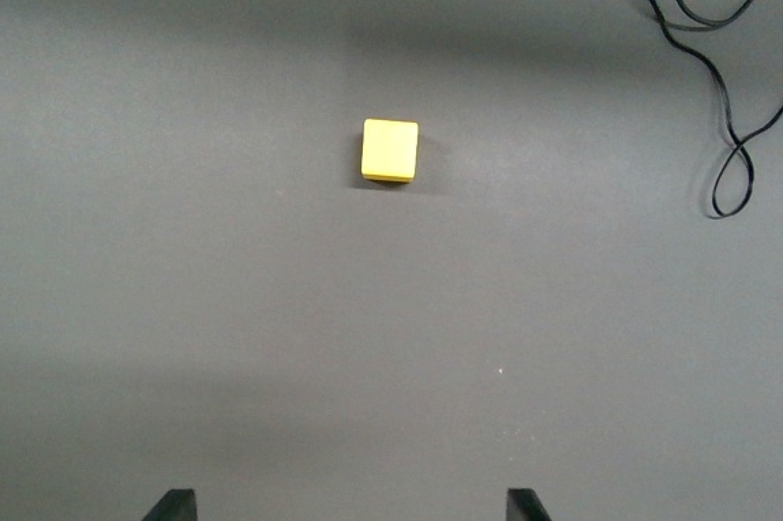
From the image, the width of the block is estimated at 4.8 cm.
